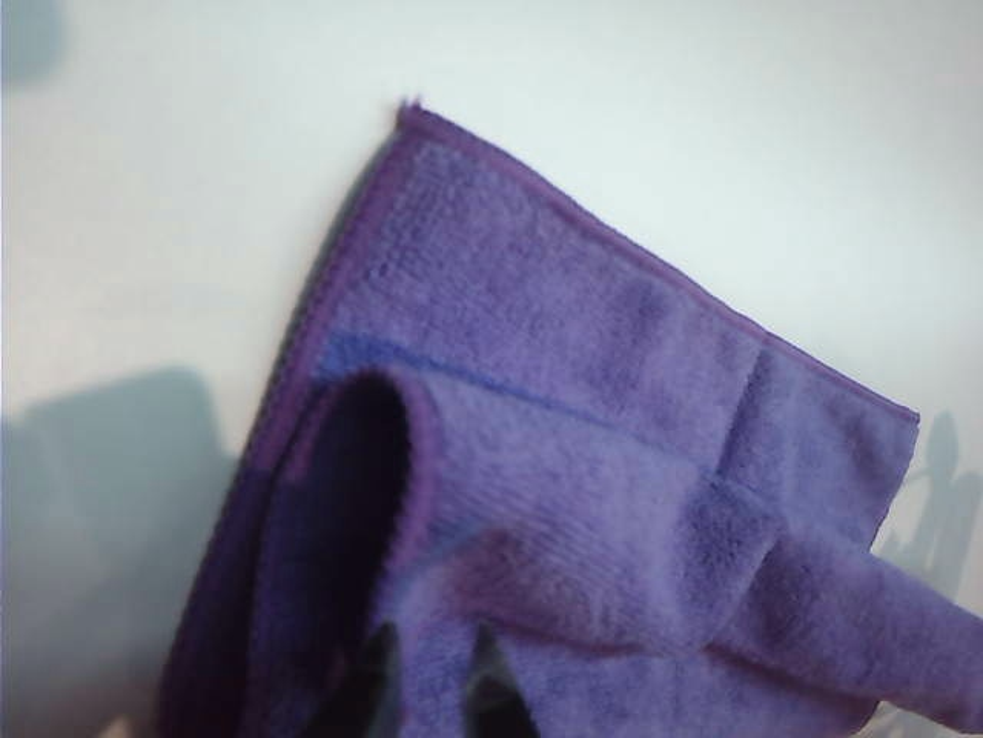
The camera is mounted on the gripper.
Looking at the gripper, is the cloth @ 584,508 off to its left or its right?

right

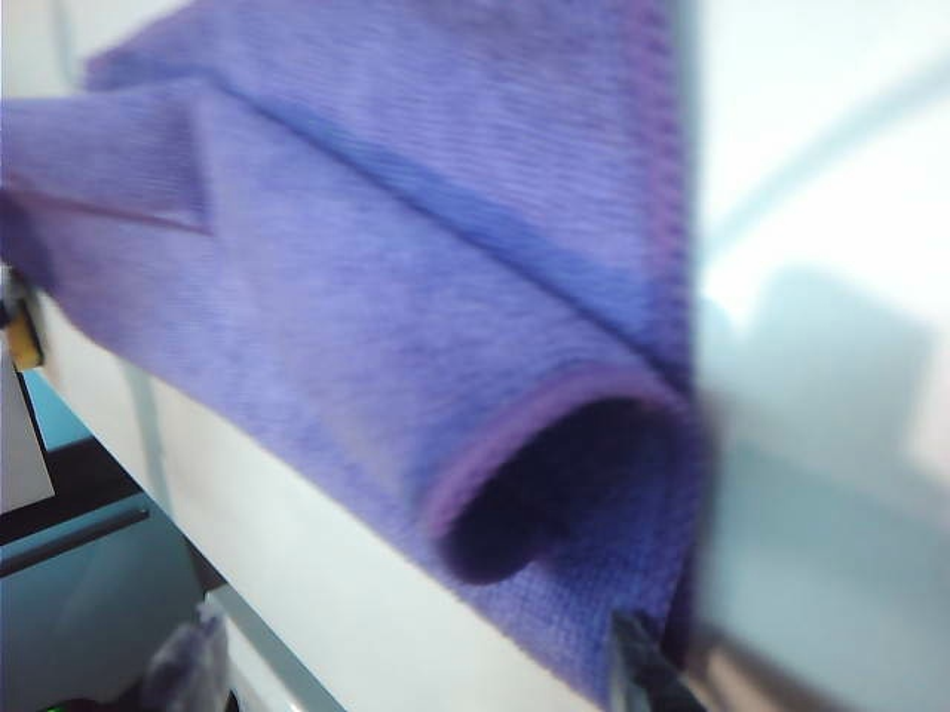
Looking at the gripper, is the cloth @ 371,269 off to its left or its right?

left

